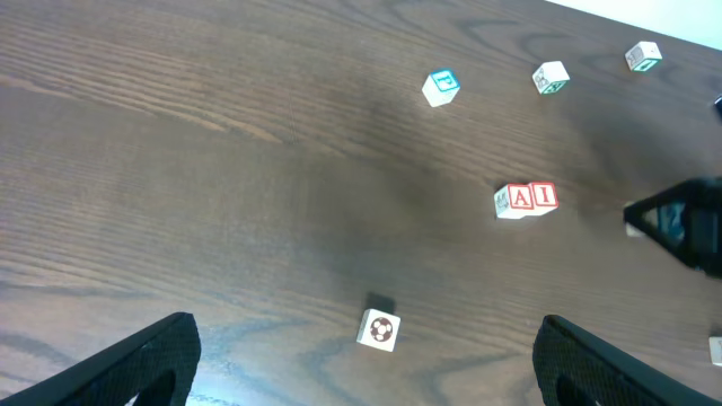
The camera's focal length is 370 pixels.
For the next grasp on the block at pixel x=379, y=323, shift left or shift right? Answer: Right.
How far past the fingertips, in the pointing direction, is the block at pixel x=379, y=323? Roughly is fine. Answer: Around 0.18m.
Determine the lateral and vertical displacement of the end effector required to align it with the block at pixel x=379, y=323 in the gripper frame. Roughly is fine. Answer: Right by 0.01m and down by 0.17m.
